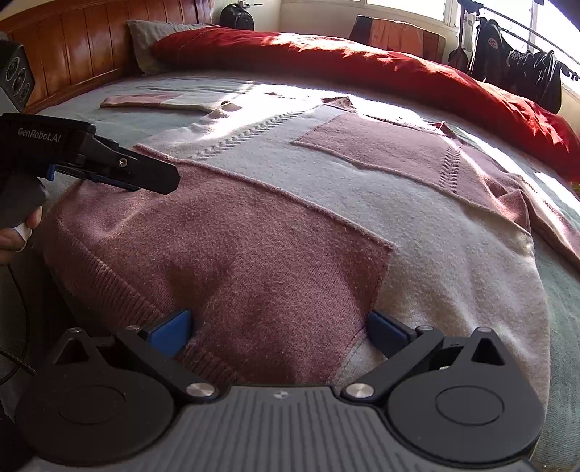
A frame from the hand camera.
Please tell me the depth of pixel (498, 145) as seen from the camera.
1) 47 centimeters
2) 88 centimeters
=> 1)
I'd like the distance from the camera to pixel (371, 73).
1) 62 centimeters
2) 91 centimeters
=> 1)
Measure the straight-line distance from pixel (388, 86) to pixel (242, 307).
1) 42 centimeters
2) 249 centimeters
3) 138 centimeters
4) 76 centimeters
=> 4)
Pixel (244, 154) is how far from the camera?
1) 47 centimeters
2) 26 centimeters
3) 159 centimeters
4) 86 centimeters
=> 2)
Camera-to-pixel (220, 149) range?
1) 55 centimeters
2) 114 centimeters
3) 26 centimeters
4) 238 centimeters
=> 3)
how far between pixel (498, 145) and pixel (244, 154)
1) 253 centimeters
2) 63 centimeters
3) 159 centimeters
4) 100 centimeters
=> 2)
